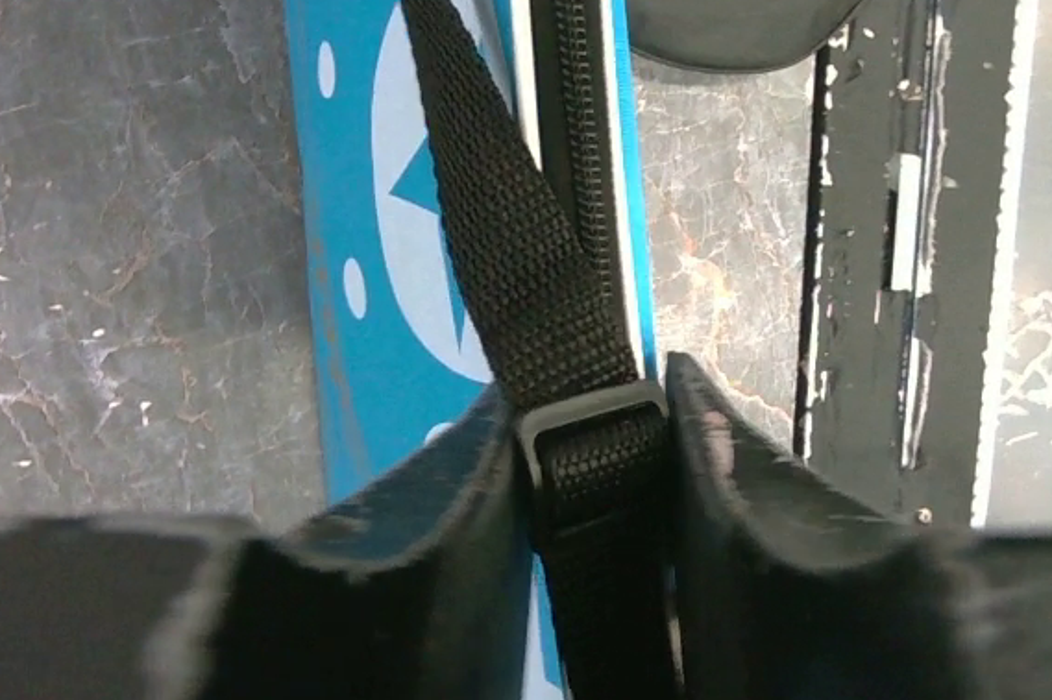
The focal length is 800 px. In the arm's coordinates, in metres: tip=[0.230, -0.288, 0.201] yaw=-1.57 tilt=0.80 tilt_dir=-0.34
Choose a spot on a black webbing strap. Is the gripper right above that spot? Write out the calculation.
Black webbing strap: at (553, 333)
Where the gripper would land: (456, 255)
Gap right in the image ≈ -0.019 m (measured in the arm's xy plane; from this camera angle, the point appears right of the landing spot)
Gap up in the image ≈ 0.016 m (measured in the arm's xy plane; from this camera angle, the point appears below the landing spot)
Image right, in the arm's axes = (cos(yaw), sin(yaw)) = (cos(-1.57), sin(-1.57)) = (0.001, -1.000)
Image up, in the arm's axes = (-sin(yaw), cos(yaw)) = (1.000, 0.001)
Move = gap right * image right + gap up * image up = -0.019 * (0.001, -1.000) + 0.016 * (1.000, 0.001) = (0.016, 0.019) m
New position = tip + move = (0.230, -0.288) + (0.016, 0.019) = (0.246, -0.269) m
Length of the move = sqrt(0.016^2 + 0.019^2) = 0.025 m
Lined up (within 0.02 m)? 0.025 >= 0.02, so no
